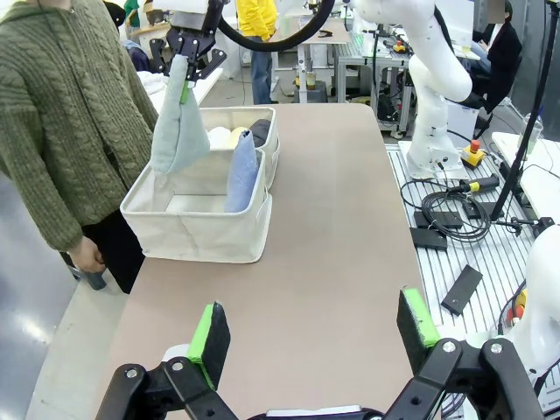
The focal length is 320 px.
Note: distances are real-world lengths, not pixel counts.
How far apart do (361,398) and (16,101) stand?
824 mm

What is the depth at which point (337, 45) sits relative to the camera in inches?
97.89

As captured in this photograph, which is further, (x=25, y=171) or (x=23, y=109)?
(x=25, y=171)

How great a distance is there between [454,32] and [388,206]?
241.2 centimetres

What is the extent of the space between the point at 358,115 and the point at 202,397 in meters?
1.117

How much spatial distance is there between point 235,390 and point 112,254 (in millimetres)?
621

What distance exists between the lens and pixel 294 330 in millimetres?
533

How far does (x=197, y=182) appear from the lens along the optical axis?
789 mm

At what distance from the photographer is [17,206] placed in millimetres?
2436

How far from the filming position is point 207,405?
0.254ft

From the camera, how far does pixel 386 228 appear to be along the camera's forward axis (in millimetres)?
687

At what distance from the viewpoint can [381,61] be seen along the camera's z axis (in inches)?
86.34

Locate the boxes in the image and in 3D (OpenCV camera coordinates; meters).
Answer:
(197, 233), at (-0.156, 0.039, 0.600)

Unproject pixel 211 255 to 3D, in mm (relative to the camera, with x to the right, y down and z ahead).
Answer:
(-138, 89, 642)

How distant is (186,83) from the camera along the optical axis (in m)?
0.461

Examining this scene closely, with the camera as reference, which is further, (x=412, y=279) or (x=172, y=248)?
(x=172, y=248)

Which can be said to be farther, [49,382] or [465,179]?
[49,382]

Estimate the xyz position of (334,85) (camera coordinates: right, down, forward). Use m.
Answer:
(0.595, -1.342, 3.116)
